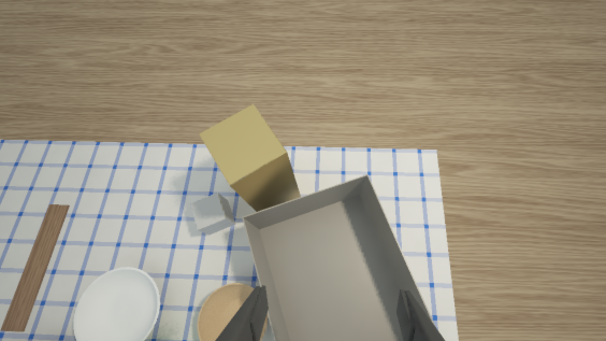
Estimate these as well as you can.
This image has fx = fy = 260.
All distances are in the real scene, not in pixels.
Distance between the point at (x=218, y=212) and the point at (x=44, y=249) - 27.8 cm
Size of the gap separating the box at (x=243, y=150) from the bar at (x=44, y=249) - 27.6 cm
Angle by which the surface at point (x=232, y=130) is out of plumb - 90 deg
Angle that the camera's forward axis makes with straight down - 24 deg
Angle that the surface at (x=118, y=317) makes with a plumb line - 90 deg
